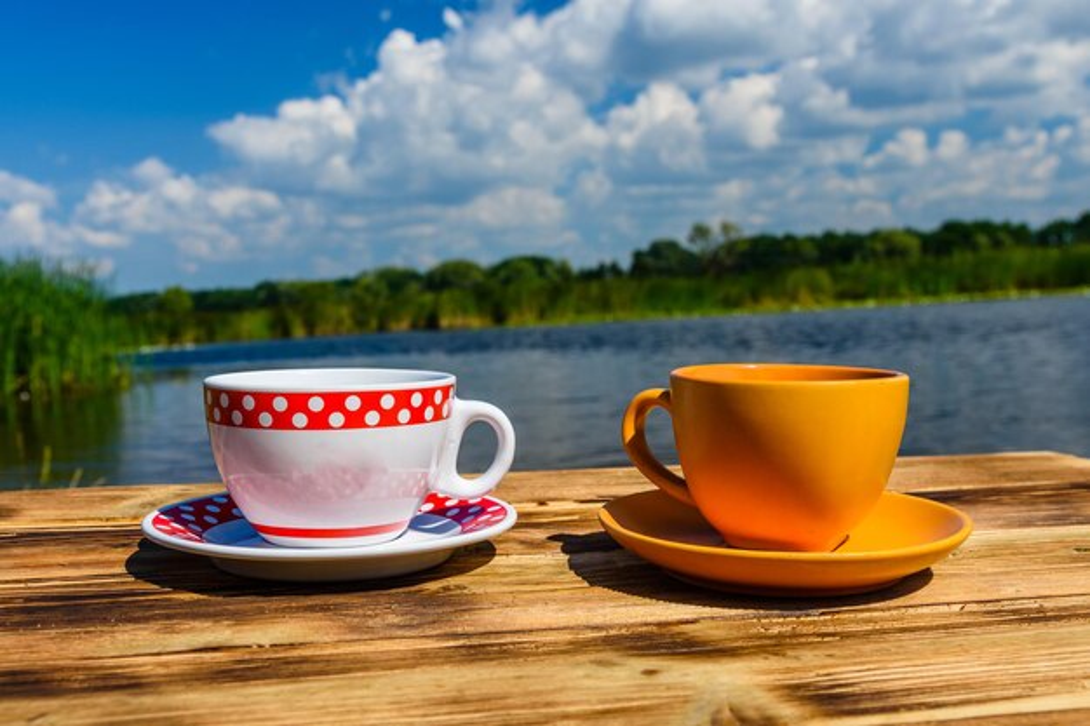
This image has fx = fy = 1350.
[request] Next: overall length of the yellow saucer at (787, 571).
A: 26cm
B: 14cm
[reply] B
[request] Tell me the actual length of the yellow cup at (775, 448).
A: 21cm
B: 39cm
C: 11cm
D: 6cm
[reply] C
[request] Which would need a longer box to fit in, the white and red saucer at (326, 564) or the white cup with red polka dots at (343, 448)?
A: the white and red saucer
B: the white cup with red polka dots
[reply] A
